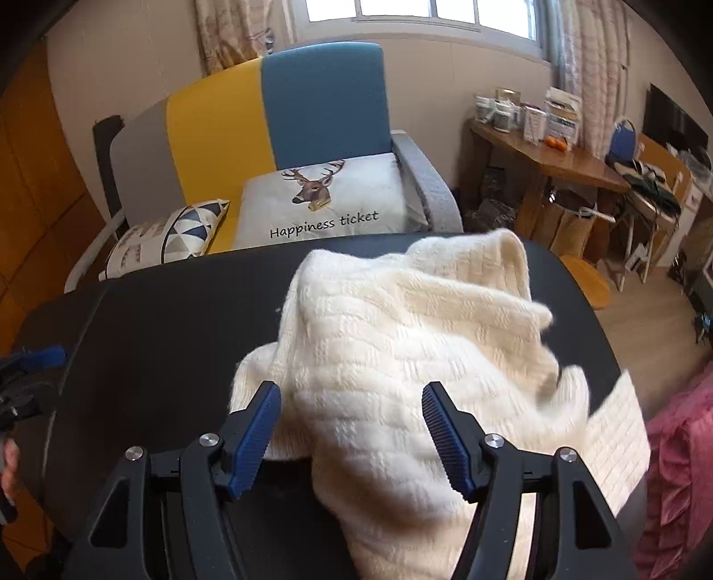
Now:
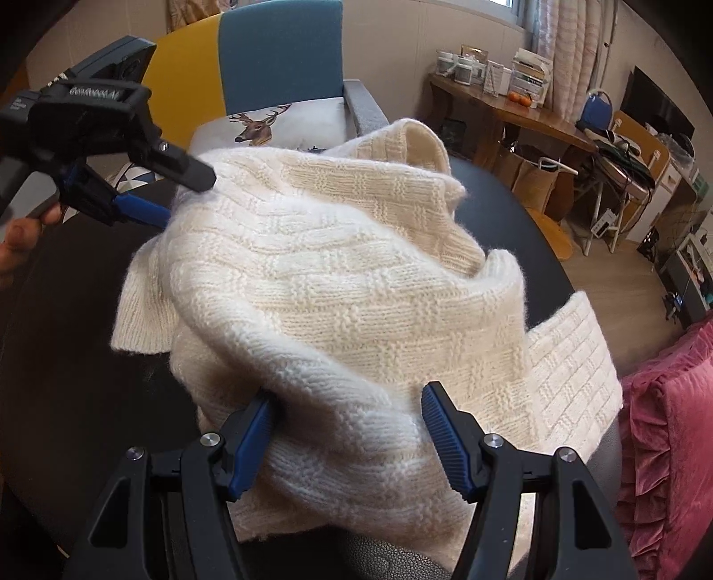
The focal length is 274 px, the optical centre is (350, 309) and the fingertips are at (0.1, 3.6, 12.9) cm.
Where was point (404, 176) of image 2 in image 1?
[507, 307]
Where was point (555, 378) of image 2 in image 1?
[600, 457]
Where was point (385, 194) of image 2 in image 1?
[489, 321]
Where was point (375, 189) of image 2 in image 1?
[480, 316]
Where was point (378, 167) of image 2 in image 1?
[484, 295]
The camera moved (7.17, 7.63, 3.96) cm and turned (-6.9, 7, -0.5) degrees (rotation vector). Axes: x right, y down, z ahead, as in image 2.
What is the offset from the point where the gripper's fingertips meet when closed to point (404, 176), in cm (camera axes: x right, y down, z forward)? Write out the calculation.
Same point in image 1: (507, 307)
Lens distortion: too large to triangulate
Estimated depth: about 19.6 cm
Right of the camera: about 4.3 cm
Down from the camera: about -10.6 cm
Offset = (right, down, depth) - fingertips = (4.3, -10.6, 19.6) - (0.1, 3.6, 12.9) = (4.2, -14.2, 6.7) cm
Between the fingers? no
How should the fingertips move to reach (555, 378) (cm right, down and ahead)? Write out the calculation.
Same point in image 1: (600, 457)
Lens distortion: too large to triangulate
Estimated depth: about 16.7 cm
Right of the camera: about 16.3 cm
Down from the camera: about 5.5 cm
Offset = (right, down, depth) - fingertips = (16.3, 5.5, 16.7) - (0.1, 3.6, 12.9) = (16.2, 1.9, 3.8) cm
Between the fingers? no
